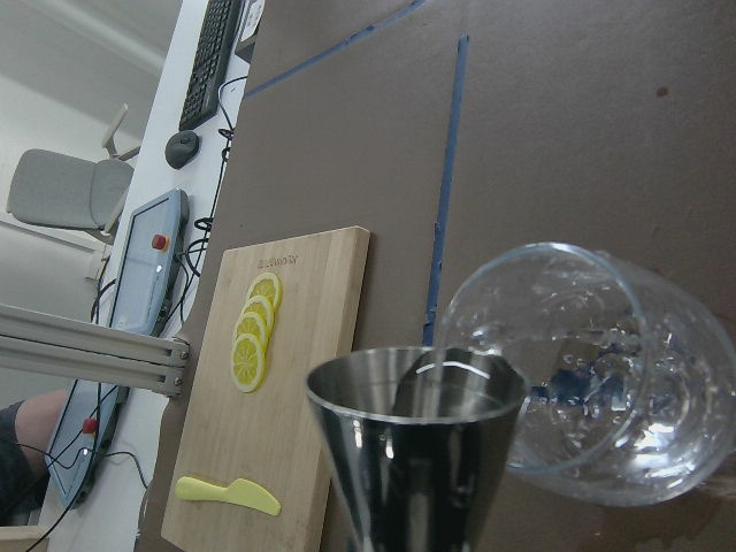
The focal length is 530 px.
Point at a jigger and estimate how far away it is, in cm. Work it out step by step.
Position in the image: (418, 428)
Edge pixels: (326, 449), (507, 449)
Span in pixels = 507 − 326 = 181 px
Real span ≈ 5.5 cm
Depth = focal length × real span / span in pixels = 530 × 5.5 / 181 = 16.1 cm
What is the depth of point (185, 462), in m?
0.583
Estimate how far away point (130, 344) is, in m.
0.623
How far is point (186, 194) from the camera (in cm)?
107.7
